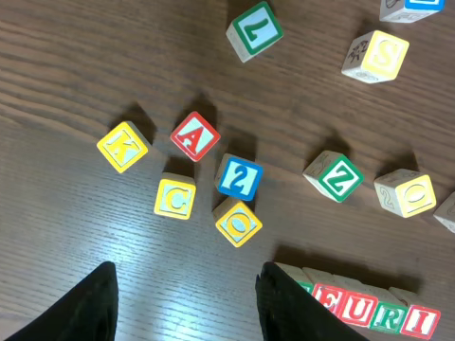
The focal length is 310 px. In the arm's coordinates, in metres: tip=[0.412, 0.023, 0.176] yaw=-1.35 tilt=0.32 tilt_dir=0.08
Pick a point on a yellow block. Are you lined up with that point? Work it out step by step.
Yellow block: pixel (175, 197)
Where the gripper would land: (175, 186)
Gap right in the picture ≈ 0.000 m
Gap up in the picture ≈ -0.009 m
Picture right, in the arm's axes = (cos(yaw), sin(yaw)) = (cos(-1.35), sin(-1.35)) = (0.219, -0.976)
Picture up, in the arm's axes = (-sin(yaw), cos(yaw)) = (0.976, 0.219)
Move = gap right × picture right + gap up × picture up = 0.000 × (0.219, -0.976) + (-0.009) × (0.976, 0.219) = (-0.009, -0.002) m
Goal = tip + move = (0.412, 0.023) + (-0.009, -0.002) = (0.403, 0.021) m
Distance to move = √((-0.009)² + (-0.002)²) = 0.009 m
Lined up (within 0.02 m)? 0.009 < 0.02, so yes
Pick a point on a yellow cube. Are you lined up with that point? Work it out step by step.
Yellow cube: pixel (122, 145)
Where the gripper would land: (175, 186)
Gap right in the picture ≈ -0.042 m
Gap up in the picture ≈ 0.033 m
Picture right, in the arm's axes = (cos(yaw), sin(yaw)) = (cos(-1.35), sin(-1.35)) = (0.219, -0.976)
Picture up, in the arm's axes = (-sin(yaw), cos(yaw)) = (0.976, 0.219)
Move = gap right × picture right + gap up × picture up = -0.042 × (0.219, -0.976) + 0.033 × (0.976, 0.219) = (0.023, 0.048) m
Goal = tip + move = (0.412, 0.023) + (0.023, 0.048) = (0.435, 0.071) m
Distance to move = √(0.023² + 0.048²) = 0.053 m
Lined up (within 0.02 m)? 0.053 ≥ 0.02, so no
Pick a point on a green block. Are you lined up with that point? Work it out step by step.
Green block: pixel (390, 313)
Where the gripper would land: (175, 186)
Gap right in the picture ≈ 0.191 m
Gap up in the picture ≈ -0.116 m
Picture right, in the arm's axes = (cos(yaw), sin(yaw)) = (cos(-1.35), sin(-1.35)) = (0.219, -0.976)
Picture up, in the arm's axes = (-sin(yaw), cos(yaw)) = (0.976, 0.219)
Move = gap right × picture right + gap up × picture up = 0.191 × (0.219, -0.976) + (-0.116) × (0.976, 0.219) = (-0.071, -0.212) m
Goal = tip + move = (0.412, 0.023) + (-0.071, -0.212) = (0.341, -0.189) m
Distance to move = √((-0.071)² + (-0.212)²) = 0.224 m
Lined up (within 0.02 m)? 0.224 ≥ 0.02, so no
